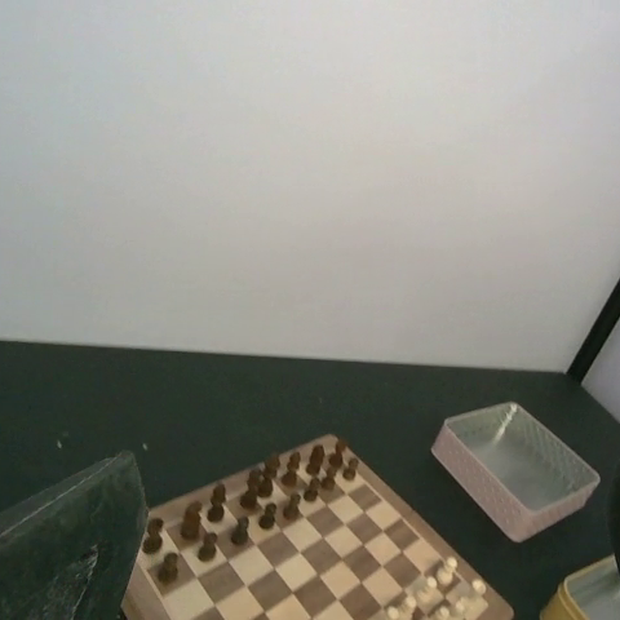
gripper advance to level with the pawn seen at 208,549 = 9.4 inches.
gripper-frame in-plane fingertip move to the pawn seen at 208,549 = Left: 6.0 inches; down: 12.2 inches.
